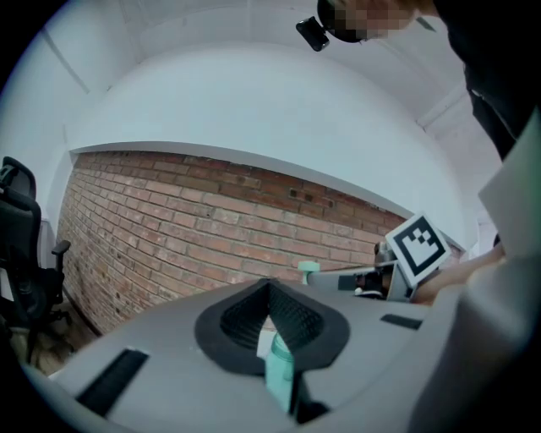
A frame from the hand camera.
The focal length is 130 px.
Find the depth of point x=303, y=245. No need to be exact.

About 0.53 metres.

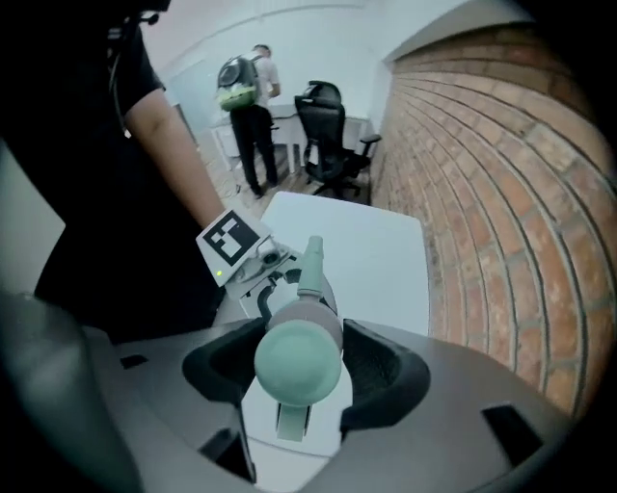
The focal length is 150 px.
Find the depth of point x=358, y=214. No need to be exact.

About 0.51 metres.

